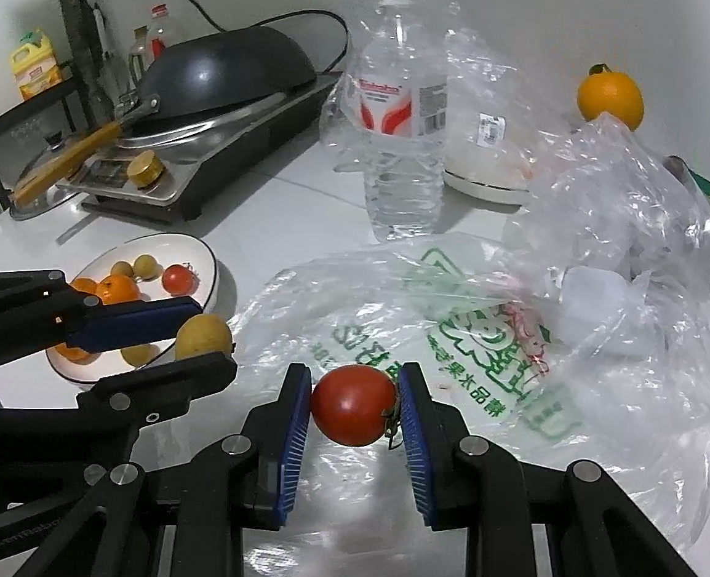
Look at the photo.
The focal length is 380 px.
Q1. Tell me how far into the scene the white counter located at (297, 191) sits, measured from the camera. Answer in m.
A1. 0.438

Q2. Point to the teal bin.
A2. no teal bin in view

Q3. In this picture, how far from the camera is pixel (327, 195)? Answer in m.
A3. 0.421

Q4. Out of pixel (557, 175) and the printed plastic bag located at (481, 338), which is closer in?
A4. pixel (557, 175)

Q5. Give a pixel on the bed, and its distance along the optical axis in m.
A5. not found

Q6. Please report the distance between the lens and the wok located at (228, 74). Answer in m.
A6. 0.432

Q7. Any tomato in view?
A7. yes

